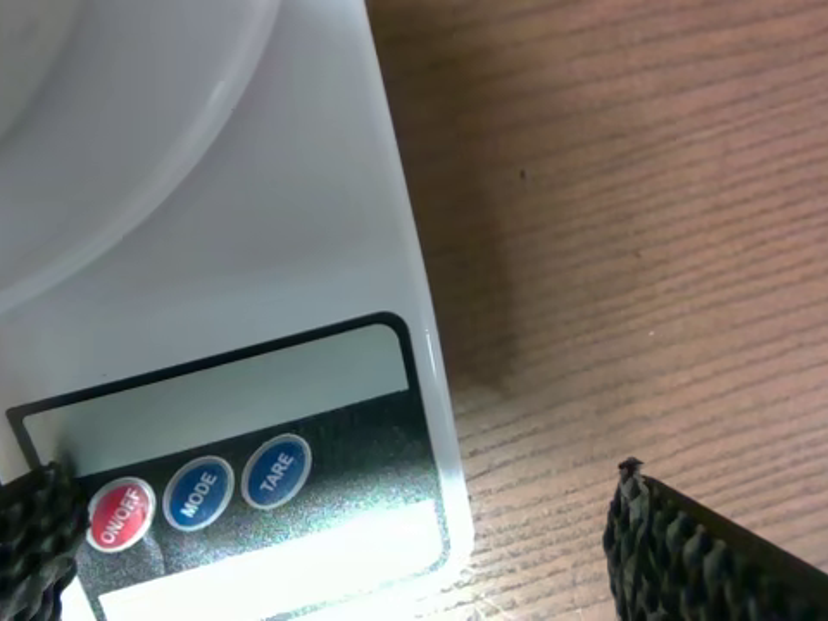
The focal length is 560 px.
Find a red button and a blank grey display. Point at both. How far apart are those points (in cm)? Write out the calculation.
Red button: pixel (123, 511), depth ≈ 9.8 cm
Blank grey display: pixel (225, 388), depth ≈ 9.6 cm
Gap across the image ≈ 2.9 cm
Depth gap = 9.8 - 9.6 = 0.2 cm
Distance = sqrt(gap across the image^2 + depth gap^2) = sqrt(2.9^2 + 0.2^2) = 2.9 cm
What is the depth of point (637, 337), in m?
0.130
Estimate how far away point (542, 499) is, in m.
0.131
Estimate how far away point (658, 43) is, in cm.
12.3
